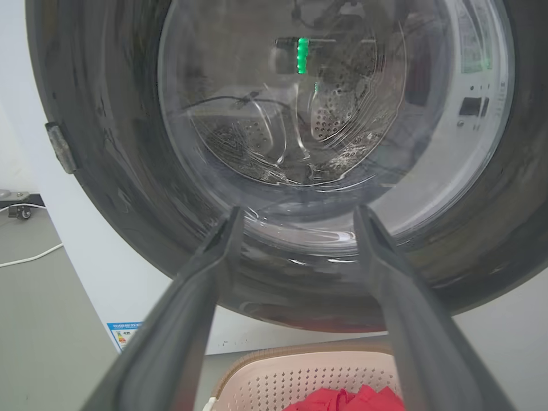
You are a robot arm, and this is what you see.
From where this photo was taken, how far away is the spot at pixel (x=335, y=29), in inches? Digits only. 11.4
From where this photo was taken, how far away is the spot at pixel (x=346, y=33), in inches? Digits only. 11.4
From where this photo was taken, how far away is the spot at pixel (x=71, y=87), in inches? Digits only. 9.9
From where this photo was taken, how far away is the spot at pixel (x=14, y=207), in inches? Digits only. 37.7
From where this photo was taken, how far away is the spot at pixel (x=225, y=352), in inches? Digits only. 21.0
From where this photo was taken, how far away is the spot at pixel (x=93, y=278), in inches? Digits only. 16.2
